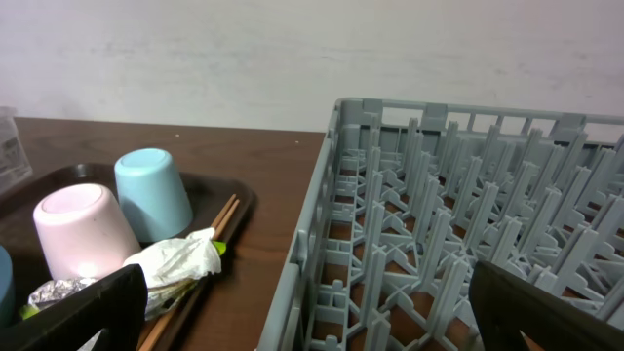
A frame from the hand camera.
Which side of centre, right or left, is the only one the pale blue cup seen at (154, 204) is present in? left
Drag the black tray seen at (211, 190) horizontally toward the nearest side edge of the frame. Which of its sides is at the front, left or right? left
